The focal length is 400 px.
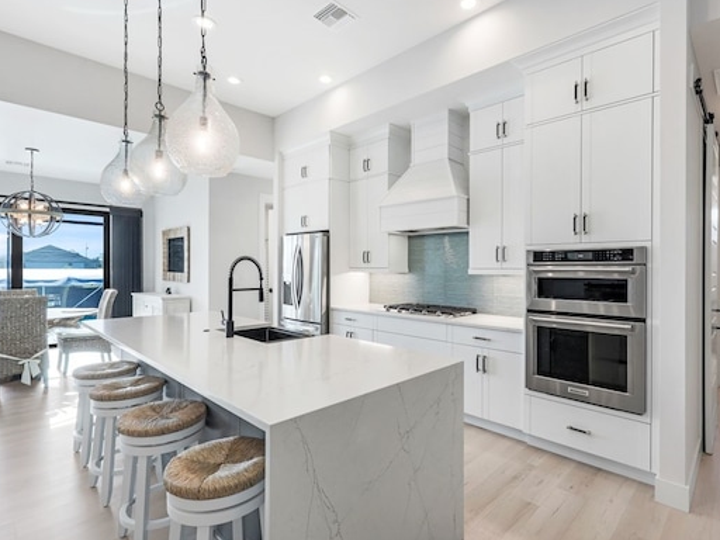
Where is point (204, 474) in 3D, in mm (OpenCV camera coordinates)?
(-520, 695, 1375)

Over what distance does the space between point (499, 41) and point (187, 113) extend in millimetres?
2183

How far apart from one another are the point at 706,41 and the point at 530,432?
2.76 metres

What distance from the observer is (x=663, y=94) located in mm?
2110

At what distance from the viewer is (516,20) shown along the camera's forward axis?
2.72 metres

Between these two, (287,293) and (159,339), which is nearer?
(159,339)

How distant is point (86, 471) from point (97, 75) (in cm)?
348

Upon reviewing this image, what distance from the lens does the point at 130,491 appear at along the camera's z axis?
196 centimetres

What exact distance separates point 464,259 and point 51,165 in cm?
599

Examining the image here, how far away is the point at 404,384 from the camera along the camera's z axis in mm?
1572

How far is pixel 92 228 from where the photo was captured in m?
7.33

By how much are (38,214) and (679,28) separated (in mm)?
6641

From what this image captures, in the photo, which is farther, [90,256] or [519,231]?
[90,256]

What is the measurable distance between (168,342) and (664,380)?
2858 mm

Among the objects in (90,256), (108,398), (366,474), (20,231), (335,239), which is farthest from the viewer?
(90,256)

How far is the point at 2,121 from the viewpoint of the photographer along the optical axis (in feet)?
13.6

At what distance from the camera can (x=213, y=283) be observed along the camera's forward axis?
579 cm

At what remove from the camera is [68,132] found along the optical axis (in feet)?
14.6

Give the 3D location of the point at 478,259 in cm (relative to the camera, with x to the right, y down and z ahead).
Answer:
(104, -9, 336)

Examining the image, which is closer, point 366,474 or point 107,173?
point 366,474

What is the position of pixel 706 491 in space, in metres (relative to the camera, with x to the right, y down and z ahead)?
(2.08, 1.33, 2.17)

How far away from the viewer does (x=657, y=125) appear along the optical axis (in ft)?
7.03

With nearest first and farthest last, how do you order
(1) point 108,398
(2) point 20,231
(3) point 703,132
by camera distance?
(1) point 108,398 → (3) point 703,132 → (2) point 20,231
